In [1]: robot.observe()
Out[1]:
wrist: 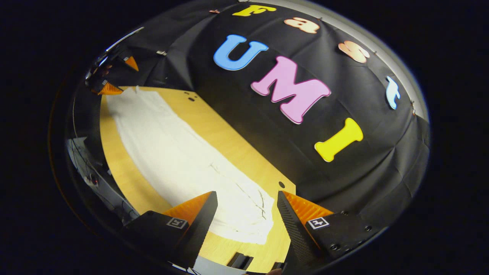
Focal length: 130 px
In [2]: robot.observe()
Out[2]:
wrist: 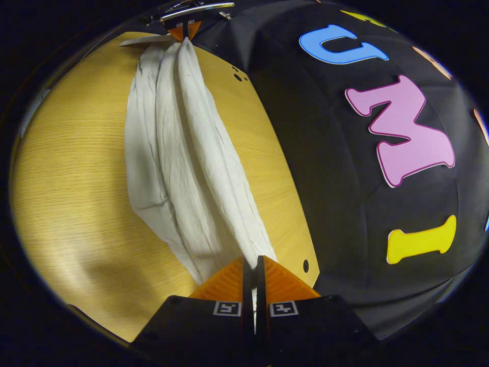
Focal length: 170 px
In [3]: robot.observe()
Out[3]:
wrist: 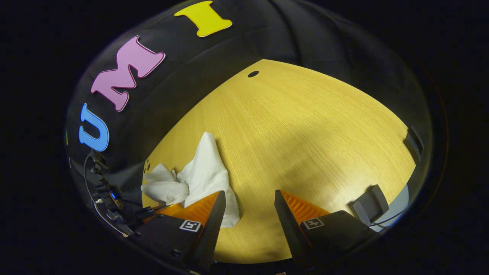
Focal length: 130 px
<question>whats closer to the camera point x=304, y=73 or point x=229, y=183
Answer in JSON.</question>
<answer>{"value": "point x=229, y=183"}</answer>
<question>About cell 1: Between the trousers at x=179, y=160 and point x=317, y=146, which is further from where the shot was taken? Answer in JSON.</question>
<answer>{"value": "point x=317, y=146"}</answer>
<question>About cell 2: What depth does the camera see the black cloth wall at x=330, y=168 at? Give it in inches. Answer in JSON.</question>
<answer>{"value_in": 19.2}</answer>
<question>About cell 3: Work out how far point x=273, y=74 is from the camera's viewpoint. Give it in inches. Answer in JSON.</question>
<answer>{"value_in": 14.7}</answer>
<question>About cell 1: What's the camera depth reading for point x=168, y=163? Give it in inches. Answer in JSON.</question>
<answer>{"value_in": 12.0}</answer>
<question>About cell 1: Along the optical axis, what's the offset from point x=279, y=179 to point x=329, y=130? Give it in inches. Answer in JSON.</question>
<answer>{"value_in": -6.4}</answer>
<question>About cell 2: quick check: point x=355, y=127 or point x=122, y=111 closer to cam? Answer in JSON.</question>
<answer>{"value": "point x=122, y=111"}</answer>
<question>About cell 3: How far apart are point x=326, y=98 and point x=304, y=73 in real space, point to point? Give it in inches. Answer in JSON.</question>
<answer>{"value_in": 5.9}</answer>
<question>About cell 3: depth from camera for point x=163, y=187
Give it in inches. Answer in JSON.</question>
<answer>{"value_in": 9.7}</answer>
